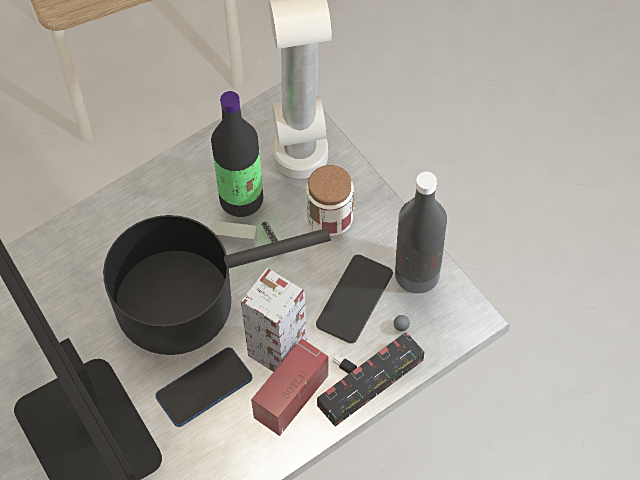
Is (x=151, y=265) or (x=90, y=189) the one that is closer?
(x=151, y=265)

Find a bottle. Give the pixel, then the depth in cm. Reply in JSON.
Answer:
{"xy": [236, 160], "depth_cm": 234.6}

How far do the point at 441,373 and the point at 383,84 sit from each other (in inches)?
49.93

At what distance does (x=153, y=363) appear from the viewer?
2.38 meters

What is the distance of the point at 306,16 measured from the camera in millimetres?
2096

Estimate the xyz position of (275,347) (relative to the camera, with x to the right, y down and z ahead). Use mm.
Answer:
(-69, 167, 2269)

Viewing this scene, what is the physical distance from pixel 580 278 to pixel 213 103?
95.4 centimetres

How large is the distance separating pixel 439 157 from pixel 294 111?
42.37 inches

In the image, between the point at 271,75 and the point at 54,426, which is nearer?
the point at 54,426

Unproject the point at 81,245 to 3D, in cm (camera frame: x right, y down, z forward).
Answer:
(-40.5, 0.9, 248.2)

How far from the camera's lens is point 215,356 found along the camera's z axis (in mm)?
2371

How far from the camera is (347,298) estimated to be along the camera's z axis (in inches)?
95.22

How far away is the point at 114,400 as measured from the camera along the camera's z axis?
2.33 m

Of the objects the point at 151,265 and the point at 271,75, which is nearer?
the point at 151,265

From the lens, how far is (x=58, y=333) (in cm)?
240.3

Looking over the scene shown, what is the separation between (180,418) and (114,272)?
0.876ft

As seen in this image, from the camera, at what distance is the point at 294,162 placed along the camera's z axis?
251.6 cm

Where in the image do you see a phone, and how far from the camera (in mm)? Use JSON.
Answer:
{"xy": [203, 386], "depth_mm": 2346}

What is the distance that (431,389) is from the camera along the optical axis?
122.59 inches
